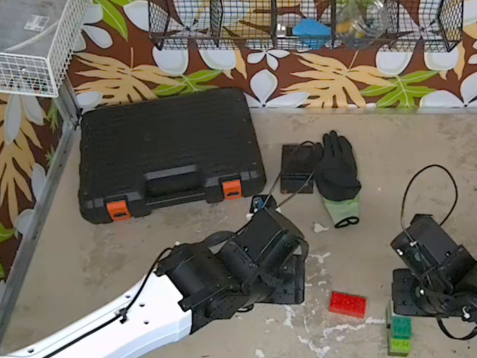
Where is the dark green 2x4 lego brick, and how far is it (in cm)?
(403, 327), 84.5 cm
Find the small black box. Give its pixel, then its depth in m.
(298, 168), 1.061 m
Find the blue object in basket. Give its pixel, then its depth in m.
(315, 35), 0.951 m
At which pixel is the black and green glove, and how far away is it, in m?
(337, 183), 1.079 m
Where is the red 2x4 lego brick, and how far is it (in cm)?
(339, 303), 90.8 cm
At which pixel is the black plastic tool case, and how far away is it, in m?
(176, 149), 1.085 m
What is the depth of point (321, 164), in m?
1.107
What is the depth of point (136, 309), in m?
0.490
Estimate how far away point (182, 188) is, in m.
1.025
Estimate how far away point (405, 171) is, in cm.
111.2
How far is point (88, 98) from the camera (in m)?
1.234
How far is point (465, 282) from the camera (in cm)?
57.4
